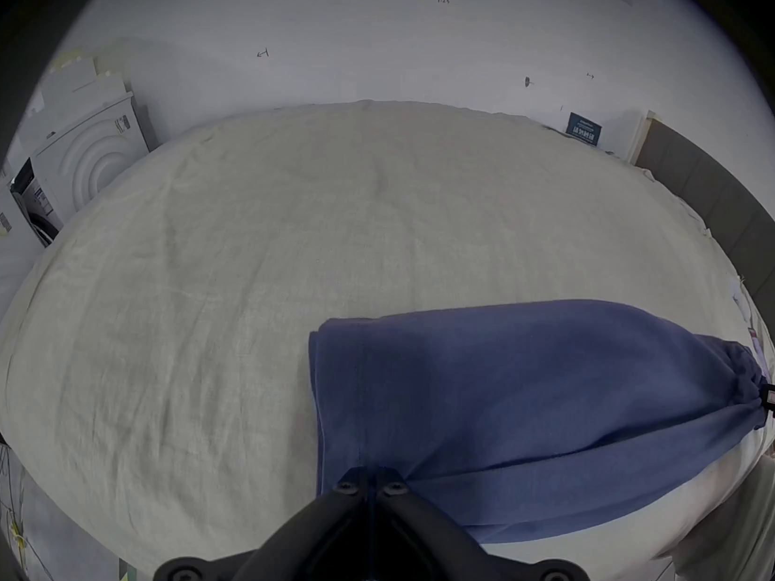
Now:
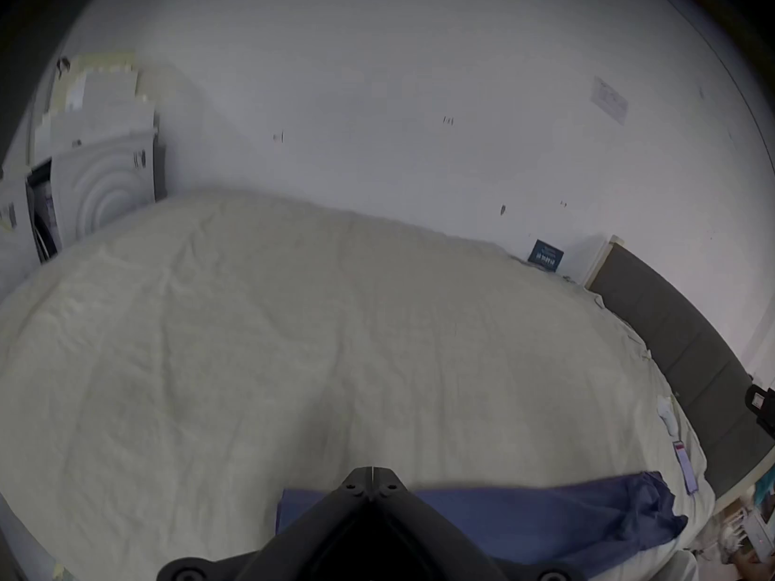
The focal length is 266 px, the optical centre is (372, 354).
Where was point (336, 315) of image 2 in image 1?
[368, 157]
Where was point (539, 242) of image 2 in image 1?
[573, 115]
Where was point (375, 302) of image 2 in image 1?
[411, 145]
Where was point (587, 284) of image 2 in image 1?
[632, 160]
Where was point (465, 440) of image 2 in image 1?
[562, 262]
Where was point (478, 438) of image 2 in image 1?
[575, 262]
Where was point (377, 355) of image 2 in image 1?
[427, 180]
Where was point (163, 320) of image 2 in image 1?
[166, 212]
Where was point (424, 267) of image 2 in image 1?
[457, 125]
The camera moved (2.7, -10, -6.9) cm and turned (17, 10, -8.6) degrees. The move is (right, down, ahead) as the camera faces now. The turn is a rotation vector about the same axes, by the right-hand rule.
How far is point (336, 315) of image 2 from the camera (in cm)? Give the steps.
Same point in image 1: (368, 157)
Lens distortion: too large to triangulate
Depth ~ 40.5 cm
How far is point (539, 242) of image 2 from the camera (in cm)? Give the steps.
Same point in image 1: (573, 115)
Lens distortion: too large to triangulate
Depth ~ 101.1 cm
